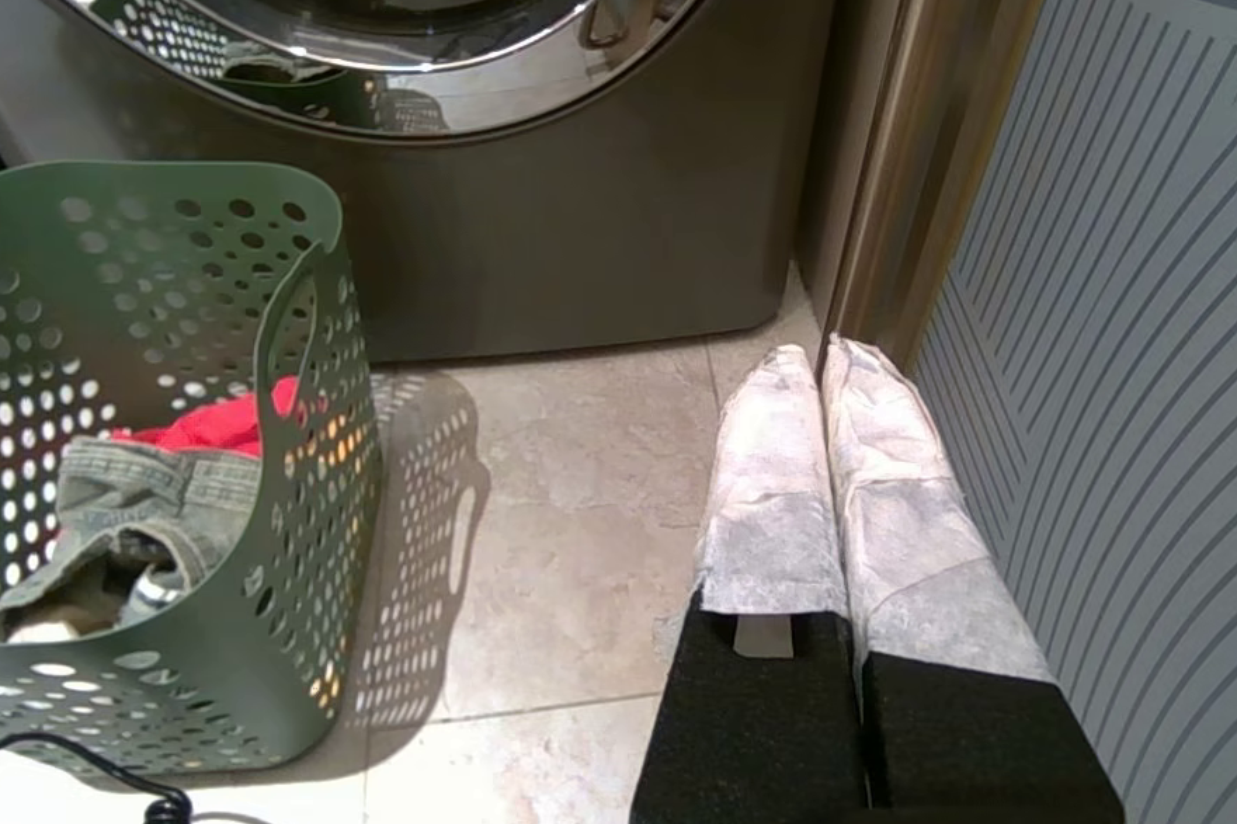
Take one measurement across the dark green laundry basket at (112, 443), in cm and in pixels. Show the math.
Physical size ≈ 41.9 cm
Edge pixels: (112, 162), (112, 760)
Size in pixels = 760 - 162 = 598 px
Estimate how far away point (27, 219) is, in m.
0.660
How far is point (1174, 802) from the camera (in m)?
0.319
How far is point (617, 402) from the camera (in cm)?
94.8
